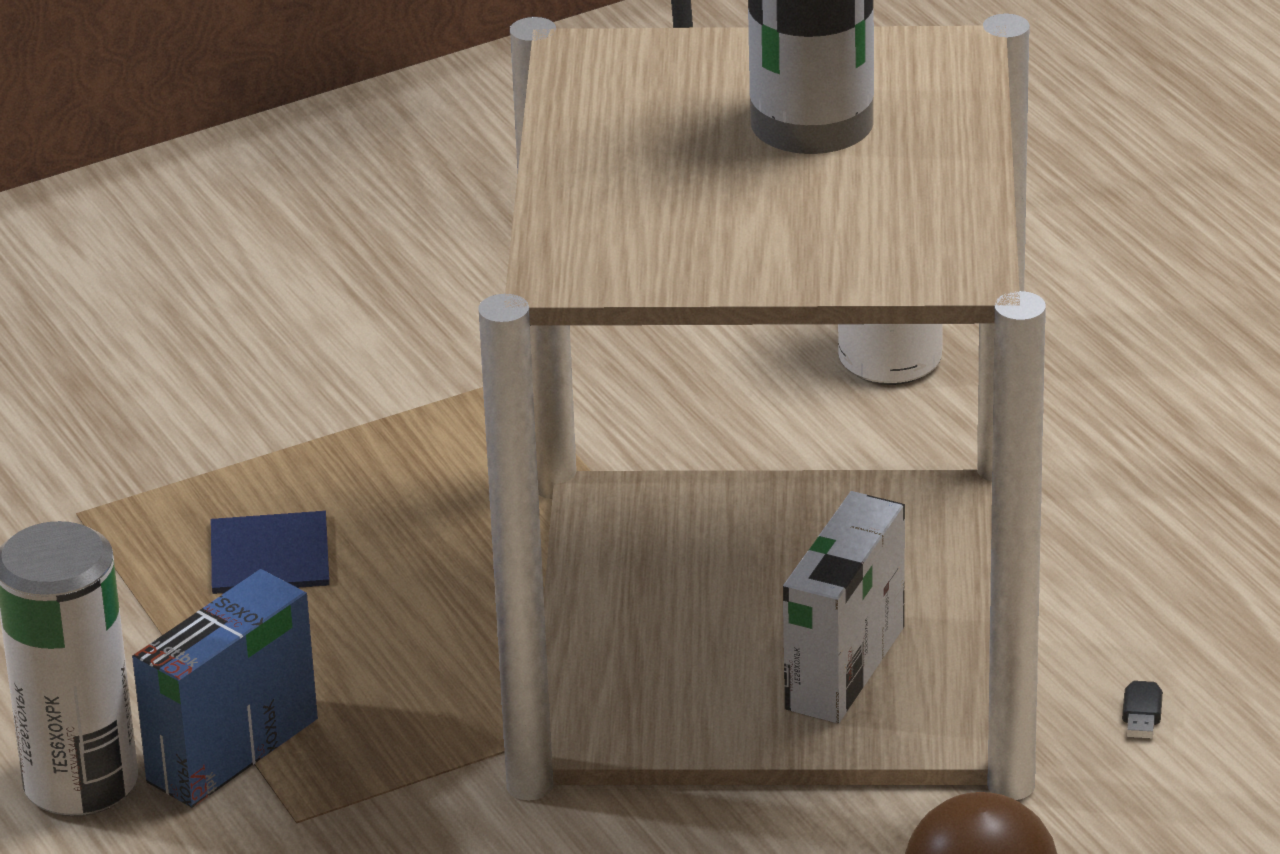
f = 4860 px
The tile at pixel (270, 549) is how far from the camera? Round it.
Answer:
8 ft.
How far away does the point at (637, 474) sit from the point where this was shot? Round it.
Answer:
8 ft.
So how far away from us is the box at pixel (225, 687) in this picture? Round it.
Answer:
7 ft.
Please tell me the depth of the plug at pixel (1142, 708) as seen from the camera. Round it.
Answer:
7 ft.
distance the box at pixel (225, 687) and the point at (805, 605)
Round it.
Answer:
1 ft.
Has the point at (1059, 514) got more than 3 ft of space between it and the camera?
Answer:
Yes.
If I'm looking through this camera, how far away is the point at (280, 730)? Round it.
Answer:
7 ft.
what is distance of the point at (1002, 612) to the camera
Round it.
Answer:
7 ft.
